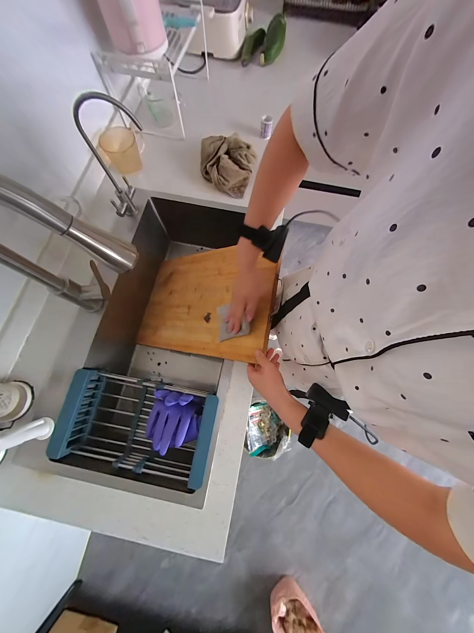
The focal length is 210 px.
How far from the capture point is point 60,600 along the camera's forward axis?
0.86 metres

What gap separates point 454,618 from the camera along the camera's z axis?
90.5 centimetres

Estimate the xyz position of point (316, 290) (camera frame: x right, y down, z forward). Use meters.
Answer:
(0.119, -0.039, 0.309)

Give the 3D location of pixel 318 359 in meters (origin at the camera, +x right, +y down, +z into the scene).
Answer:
(0.141, 0.075, 0.356)

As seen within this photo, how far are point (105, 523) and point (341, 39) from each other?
171.2cm

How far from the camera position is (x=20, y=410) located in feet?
1.51

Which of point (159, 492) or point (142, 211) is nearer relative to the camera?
point (159, 492)

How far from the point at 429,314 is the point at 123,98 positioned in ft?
3.22

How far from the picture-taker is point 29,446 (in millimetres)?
459

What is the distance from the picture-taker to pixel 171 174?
65.8 cm

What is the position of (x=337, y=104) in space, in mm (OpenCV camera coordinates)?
(104, -220, 214)

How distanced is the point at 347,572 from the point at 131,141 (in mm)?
1963

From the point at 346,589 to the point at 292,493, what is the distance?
440mm

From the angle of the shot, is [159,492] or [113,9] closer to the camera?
[159,492]

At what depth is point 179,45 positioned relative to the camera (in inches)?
23.36

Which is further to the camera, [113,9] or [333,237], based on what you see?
[113,9]

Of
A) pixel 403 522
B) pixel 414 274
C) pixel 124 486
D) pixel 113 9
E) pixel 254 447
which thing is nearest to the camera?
pixel 414 274

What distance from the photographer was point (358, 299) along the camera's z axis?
0.22 metres

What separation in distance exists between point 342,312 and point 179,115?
81.7cm

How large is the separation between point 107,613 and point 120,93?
1.97 metres

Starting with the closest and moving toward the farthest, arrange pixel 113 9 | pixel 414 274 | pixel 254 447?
1. pixel 414 274
2. pixel 113 9
3. pixel 254 447

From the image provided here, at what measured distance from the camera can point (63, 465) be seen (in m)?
0.45

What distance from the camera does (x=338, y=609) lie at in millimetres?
944
